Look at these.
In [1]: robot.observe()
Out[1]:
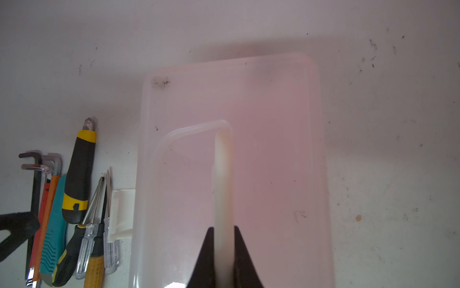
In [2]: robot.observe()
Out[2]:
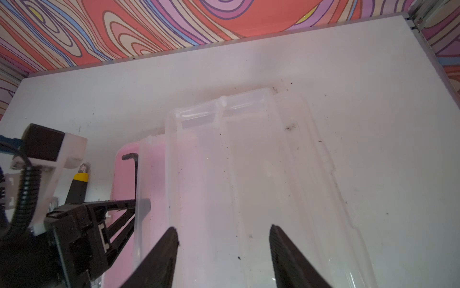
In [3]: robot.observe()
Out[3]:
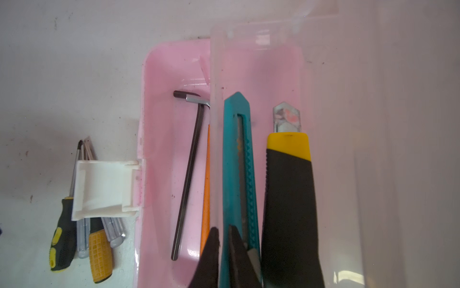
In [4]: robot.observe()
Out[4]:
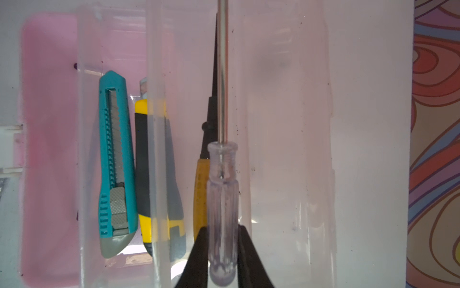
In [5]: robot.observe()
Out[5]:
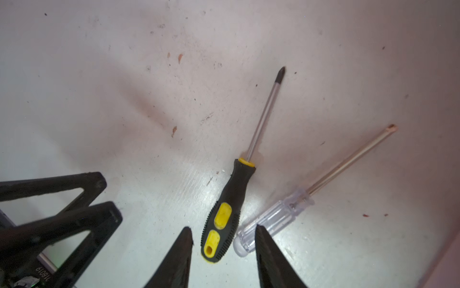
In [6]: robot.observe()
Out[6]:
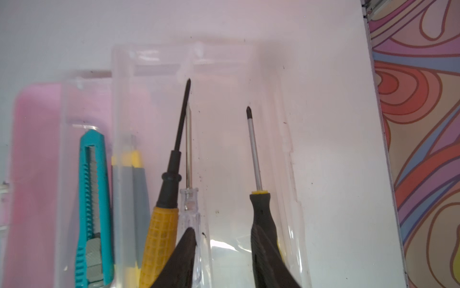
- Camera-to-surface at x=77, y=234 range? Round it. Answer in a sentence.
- The camera sees the surface at x=77, y=234 at a depth of 16 cm.
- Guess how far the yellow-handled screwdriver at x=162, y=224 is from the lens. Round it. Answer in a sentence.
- The yellow-handled screwdriver at x=162, y=224 has a depth from the camera of 12 cm.
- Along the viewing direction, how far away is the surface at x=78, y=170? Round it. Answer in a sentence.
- Along the camera's viewing axis, the surface at x=78, y=170 is 17 cm out.
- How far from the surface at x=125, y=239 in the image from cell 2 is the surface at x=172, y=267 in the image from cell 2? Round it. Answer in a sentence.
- The actual distance between the surface at x=172, y=267 in the image from cell 2 and the surface at x=125, y=239 in the image from cell 2 is close to 14 cm.
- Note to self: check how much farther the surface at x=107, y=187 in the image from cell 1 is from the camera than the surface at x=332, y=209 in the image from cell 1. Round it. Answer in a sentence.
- The distance from the camera to the surface at x=107, y=187 in the image from cell 1 exceeds that to the surface at x=332, y=209 in the image from cell 1 by 6 cm.
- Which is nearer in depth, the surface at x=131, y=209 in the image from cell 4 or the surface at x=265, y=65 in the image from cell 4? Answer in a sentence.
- Comparing the surface at x=131, y=209 in the image from cell 4 with the surface at x=265, y=65 in the image from cell 4, the nearer to the camera is the surface at x=131, y=209 in the image from cell 4.
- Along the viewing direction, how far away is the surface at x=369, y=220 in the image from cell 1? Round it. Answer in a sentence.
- From where the picture was taken, the surface at x=369, y=220 in the image from cell 1 is about 20 cm away.
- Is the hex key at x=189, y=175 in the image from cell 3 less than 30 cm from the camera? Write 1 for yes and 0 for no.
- 1
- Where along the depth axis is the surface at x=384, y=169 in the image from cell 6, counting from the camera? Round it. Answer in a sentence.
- In camera coordinates, the surface at x=384, y=169 in the image from cell 6 has a depth of 31 cm.
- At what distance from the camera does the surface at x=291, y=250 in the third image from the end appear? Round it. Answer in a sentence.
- Relative to the camera, the surface at x=291, y=250 in the third image from the end sits at a depth of 27 cm.
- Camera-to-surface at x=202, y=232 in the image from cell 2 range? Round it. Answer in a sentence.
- The surface at x=202, y=232 in the image from cell 2 appears at a camera distance of 28 cm.
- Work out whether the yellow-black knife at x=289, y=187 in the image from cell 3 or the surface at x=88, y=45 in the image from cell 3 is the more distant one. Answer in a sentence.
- Between the yellow-black knife at x=289, y=187 in the image from cell 3 and the surface at x=88, y=45 in the image from cell 3, the more distant from the lens is the surface at x=88, y=45 in the image from cell 3.
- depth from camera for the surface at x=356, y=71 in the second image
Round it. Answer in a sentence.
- From the lens, the surface at x=356, y=71 in the second image is about 34 cm away.
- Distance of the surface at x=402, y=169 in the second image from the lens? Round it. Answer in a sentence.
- The photo places the surface at x=402, y=169 in the second image at a depth of 26 cm.
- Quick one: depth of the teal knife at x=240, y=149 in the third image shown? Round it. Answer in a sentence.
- From the lens, the teal knife at x=240, y=149 in the third image shown is about 11 cm away.
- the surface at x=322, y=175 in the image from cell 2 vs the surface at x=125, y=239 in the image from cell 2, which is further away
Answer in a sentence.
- Of the surface at x=322, y=175 in the image from cell 2 and the surface at x=125, y=239 in the image from cell 2, the one with the larger depth is the surface at x=322, y=175 in the image from cell 2.
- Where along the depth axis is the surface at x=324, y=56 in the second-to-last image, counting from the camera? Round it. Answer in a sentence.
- The surface at x=324, y=56 in the second-to-last image lies at roughly 12 cm from the camera.
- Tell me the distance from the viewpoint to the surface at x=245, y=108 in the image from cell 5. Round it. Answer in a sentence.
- In camera coordinates, the surface at x=245, y=108 in the image from cell 5 has a depth of 14 cm.
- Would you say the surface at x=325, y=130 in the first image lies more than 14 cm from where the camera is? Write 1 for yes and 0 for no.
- 1
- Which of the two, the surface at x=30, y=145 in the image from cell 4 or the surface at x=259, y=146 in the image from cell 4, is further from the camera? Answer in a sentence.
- Measured from the camera, the farther of the surface at x=30, y=145 in the image from cell 4 and the surface at x=259, y=146 in the image from cell 4 is the surface at x=259, y=146 in the image from cell 4.
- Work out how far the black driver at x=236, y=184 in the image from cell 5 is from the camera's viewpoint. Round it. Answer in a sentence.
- The range from the camera to the black driver at x=236, y=184 in the image from cell 5 is 13 cm.
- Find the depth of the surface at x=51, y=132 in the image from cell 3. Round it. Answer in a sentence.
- The range from the camera to the surface at x=51, y=132 in the image from cell 3 is 24 cm.
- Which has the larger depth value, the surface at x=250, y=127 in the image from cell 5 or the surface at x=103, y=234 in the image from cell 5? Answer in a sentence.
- Measured from the camera, the farther of the surface at x=250, y=127 in the image from cell 5 and the surface at x=103, y=234 in the image from cell 5 is the surface at x=250, y=127 in the image from cell 5.
